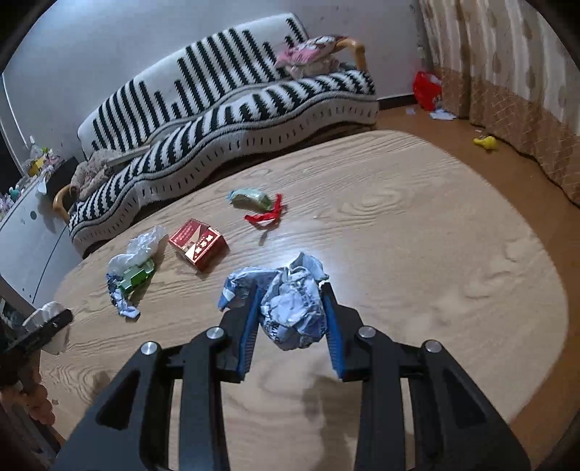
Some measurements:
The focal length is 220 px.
line length the pale green packet near x=250, y=198 to the surface at x=309, y=252 = 13.3 cm.
distance from camera to the red wrapper = 30.9 cm.
red box (x, y) = x=198, y=246
the surface at x=299, y=70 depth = 85.6 cm.
red bag position in the image = x=428, y=91
